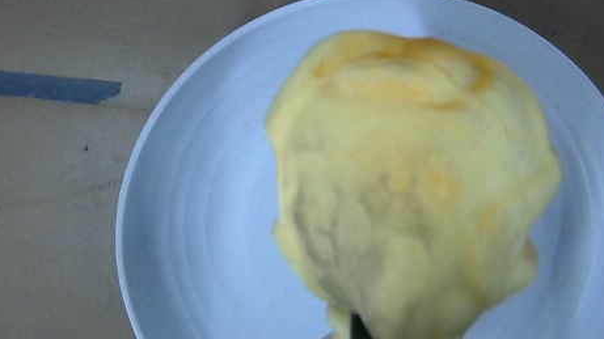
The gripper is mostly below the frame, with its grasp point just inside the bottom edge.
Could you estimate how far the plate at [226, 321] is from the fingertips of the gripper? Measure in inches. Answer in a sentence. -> From the fingertips, the distance to the plate at [226, 321] comes to 4.6in.
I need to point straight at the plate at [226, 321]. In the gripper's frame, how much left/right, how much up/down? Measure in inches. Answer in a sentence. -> In the gripper's own frame, pointing the fingers straight at the plate at [226, 321] calls for a shift of 2.5in left and 1.4in down.
